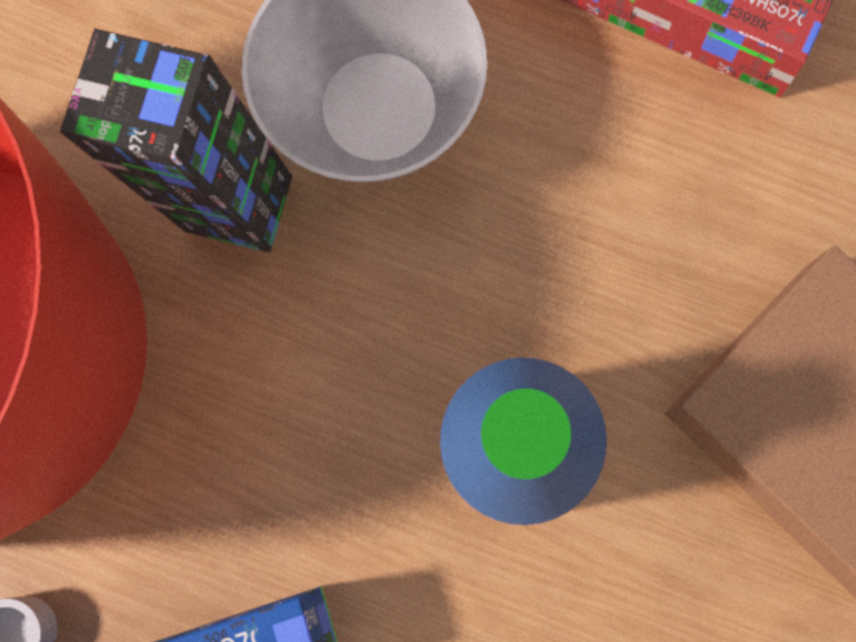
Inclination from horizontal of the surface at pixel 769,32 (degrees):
0
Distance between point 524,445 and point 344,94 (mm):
251
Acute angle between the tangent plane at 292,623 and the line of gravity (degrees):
90
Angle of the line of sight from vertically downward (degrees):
11
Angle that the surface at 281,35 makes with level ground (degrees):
66
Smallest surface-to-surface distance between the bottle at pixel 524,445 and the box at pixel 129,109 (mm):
126
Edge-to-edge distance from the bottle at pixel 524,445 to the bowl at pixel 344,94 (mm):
100
